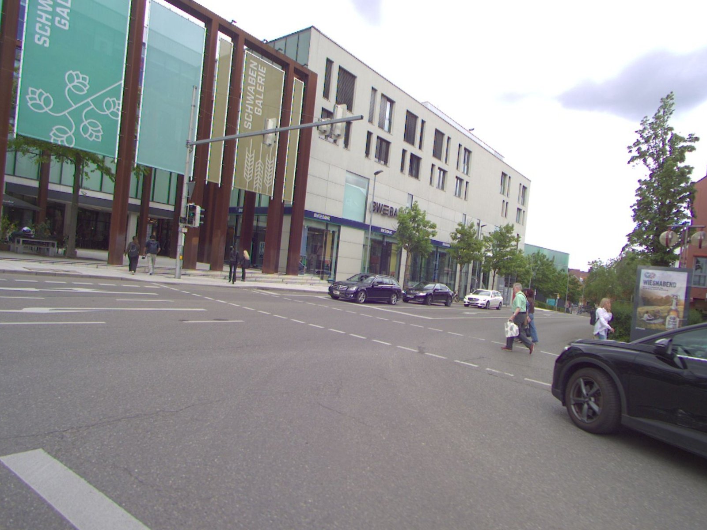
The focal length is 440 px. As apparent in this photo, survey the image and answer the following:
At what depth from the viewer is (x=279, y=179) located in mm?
27003

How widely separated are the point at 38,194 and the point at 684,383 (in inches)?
1505

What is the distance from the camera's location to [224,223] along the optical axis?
24285 millimetres

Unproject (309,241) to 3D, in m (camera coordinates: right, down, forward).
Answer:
(-3.62, -1.92, 37.03)

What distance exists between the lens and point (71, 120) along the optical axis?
61.5 feet

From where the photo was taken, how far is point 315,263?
118 feet

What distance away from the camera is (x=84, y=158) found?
2738 centimetres

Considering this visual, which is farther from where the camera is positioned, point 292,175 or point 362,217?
point 362,217

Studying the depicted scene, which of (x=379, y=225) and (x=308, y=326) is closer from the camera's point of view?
(x=308, y=326)

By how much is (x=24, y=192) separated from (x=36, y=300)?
27615 millimetres

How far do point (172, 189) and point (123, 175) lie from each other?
819 inches

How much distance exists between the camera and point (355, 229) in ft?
118

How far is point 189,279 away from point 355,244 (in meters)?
18.1

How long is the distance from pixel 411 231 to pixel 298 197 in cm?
957

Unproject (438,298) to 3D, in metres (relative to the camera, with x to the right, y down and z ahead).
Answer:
(5.33, 2.04, 27.14)

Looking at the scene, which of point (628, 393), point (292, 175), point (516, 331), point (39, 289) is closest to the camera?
point (628, 393)

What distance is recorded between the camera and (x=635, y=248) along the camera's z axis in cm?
2315

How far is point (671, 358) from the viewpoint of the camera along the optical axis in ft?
14.4

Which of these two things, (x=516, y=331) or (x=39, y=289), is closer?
(x=516, y=331)

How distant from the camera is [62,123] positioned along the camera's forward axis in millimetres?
18512

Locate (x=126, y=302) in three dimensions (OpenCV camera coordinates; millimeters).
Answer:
(-5599, 902, 11082)

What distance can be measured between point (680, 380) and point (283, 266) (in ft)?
93.5

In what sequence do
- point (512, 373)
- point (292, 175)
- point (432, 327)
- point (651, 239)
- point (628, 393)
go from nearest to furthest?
point (628, 393)
point (512, 373)
point (432, 327)
point (651, 239)
point (292, 175)
